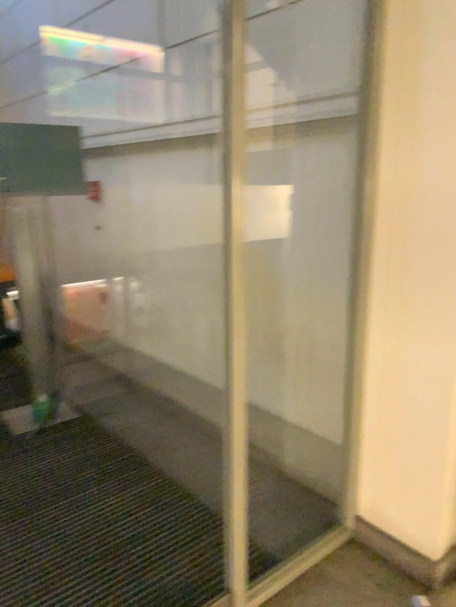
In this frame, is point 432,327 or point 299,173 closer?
point 432,327

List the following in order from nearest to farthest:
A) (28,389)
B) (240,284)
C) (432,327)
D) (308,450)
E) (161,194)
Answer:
(240,284)
(432,327)
(308,450)
(161,194)
(28,389)

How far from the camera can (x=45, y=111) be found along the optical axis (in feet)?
14.6

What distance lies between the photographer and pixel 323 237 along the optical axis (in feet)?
7.46

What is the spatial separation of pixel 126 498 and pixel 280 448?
33.0 inches

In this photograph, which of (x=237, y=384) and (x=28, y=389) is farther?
(x=28, y=389)

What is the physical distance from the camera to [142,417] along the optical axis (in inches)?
128

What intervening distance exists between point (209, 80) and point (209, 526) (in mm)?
2218

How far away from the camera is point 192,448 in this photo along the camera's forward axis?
2.86 meters

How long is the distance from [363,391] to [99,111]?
2820 mm

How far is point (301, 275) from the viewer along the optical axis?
2414mm

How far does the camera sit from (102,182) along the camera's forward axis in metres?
3.84

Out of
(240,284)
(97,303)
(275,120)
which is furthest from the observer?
(97,303)

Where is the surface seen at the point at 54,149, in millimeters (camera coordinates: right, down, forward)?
(-1011, -866, 2967)

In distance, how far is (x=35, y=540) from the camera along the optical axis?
2158mm

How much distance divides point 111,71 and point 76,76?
1.90ft

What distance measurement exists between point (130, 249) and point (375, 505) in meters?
2.39

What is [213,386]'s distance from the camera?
3133 millimetres

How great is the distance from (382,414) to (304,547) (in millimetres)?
622

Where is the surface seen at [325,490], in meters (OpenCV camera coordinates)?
(0.48, 0.96, 2.49)

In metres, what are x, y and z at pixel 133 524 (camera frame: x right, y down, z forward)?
(-0.42, 1.01, 2.25)

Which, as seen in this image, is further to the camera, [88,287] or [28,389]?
[88,287]

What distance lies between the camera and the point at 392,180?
71.1 inches
